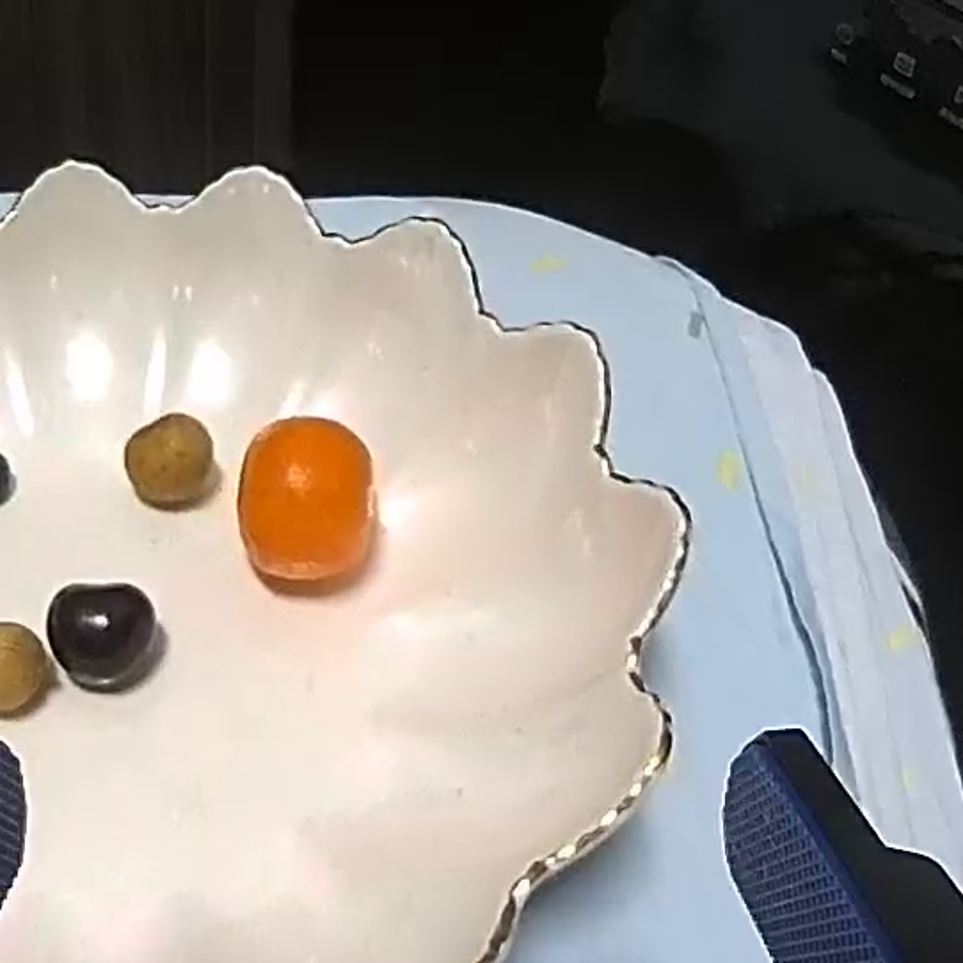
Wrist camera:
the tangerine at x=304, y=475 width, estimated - 3.5 centimetres.
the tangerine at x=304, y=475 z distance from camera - 28.2 centimetres.
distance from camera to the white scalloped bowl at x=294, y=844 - 24.8 centimetres.
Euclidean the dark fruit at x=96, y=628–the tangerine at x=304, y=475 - 6.6 centimetres.
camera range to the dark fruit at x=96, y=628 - 26.8 centimetres.
